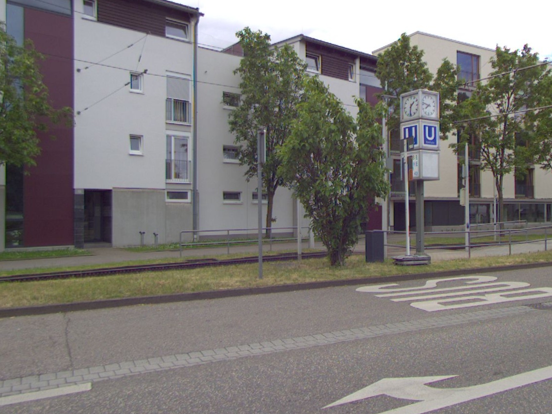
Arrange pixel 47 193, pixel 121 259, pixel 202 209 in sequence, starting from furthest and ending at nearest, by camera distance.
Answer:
pixel 202 209 > pixel 47 193 > pixel 121 259

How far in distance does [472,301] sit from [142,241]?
16033 mm

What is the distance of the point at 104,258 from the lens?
51.2 feet

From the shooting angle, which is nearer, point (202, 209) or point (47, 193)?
point (47, 193)

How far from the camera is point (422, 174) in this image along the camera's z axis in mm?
13090

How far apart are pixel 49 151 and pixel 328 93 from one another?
45.5 ft

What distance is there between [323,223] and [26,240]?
45.4 ft

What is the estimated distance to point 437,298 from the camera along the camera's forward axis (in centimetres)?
823

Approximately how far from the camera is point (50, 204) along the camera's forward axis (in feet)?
66.1

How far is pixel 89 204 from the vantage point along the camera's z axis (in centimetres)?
2427

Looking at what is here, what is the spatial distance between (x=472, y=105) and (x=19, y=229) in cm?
2266

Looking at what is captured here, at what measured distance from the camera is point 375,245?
13178mm

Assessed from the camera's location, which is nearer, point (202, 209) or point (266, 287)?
point (266, 287)

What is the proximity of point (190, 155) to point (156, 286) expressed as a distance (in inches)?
619

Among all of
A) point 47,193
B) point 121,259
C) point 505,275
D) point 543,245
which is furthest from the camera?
point 47,193

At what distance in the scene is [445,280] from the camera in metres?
9.98

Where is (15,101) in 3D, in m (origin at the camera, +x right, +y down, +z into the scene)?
(-8.35, -3.27, 15.87)

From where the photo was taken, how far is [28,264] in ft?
45.7

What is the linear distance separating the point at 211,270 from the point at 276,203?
1708 cm

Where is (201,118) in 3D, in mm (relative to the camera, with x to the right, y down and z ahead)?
(-3746, -4321, 24647)

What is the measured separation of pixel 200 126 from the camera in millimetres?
24681

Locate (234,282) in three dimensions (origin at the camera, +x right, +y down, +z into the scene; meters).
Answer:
(-0.75, 1.34, 9.01)

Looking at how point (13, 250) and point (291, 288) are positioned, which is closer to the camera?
point (291, 288)
